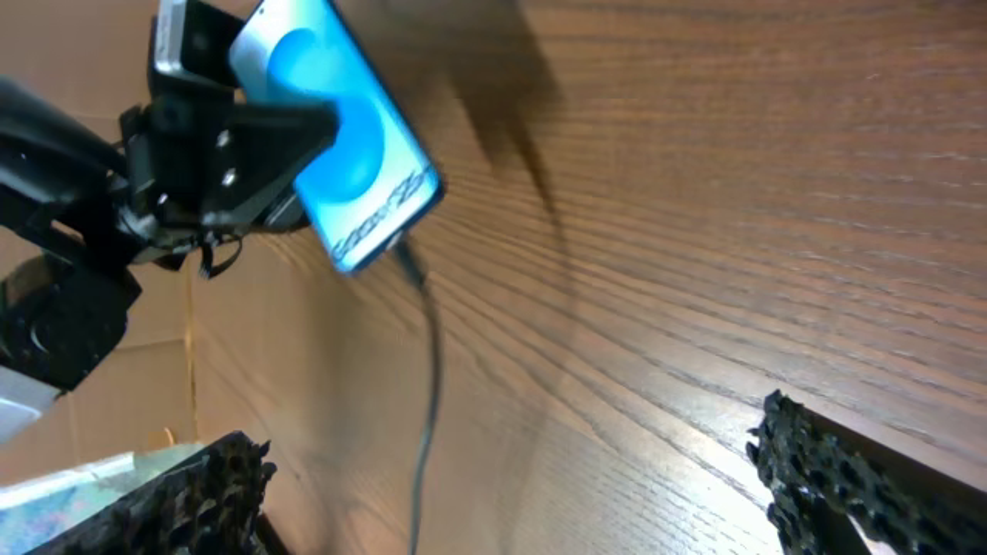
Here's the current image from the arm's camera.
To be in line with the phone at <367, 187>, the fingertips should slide 6.1 centimeters left.
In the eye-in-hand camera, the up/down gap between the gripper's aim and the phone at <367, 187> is 0.8 centimeters up.
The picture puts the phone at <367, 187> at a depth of 24.6 centimeters.
